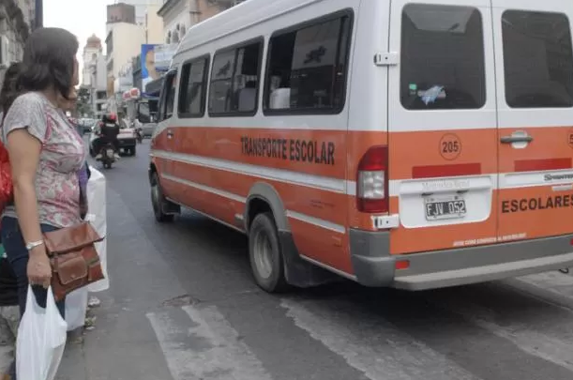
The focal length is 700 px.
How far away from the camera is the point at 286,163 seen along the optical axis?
19.2 feet

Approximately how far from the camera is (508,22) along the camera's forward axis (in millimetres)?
5179

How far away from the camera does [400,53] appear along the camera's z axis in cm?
479

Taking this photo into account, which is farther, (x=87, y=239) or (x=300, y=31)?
(x=300, y=31)

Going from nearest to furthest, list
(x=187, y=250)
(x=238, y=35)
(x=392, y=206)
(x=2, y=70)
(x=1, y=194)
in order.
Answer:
(x=1, y=194) < (x=392, y=206) < (x=238, y=35) < (x=187, y=250) < (x=2, y=70)

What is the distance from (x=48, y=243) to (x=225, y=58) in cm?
455

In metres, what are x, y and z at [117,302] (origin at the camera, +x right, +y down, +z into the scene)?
(-1.50, 1.00, 6.27)

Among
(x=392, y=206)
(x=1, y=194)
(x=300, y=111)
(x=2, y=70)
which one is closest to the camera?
(x=1, y=194)

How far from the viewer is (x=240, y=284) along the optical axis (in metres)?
6.78

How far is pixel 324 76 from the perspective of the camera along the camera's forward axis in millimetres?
5297

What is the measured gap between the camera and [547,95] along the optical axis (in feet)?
17.6

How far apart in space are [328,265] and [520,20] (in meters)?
2.34

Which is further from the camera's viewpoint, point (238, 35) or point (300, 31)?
point (238, 35)

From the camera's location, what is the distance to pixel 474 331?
526 centimetres

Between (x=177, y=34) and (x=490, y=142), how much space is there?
59929 millimetres

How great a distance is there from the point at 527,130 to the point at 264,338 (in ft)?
8.18

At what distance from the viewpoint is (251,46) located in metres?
6.66

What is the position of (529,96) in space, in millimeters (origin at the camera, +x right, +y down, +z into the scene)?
(1835, -709, 5275)

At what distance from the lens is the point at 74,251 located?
10.6 ft

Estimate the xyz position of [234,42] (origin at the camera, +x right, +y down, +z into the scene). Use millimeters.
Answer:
(-526, -1503, 7117)

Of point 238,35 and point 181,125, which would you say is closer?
point 238,35

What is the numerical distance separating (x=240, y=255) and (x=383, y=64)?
393cm

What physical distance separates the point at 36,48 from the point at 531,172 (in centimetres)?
367
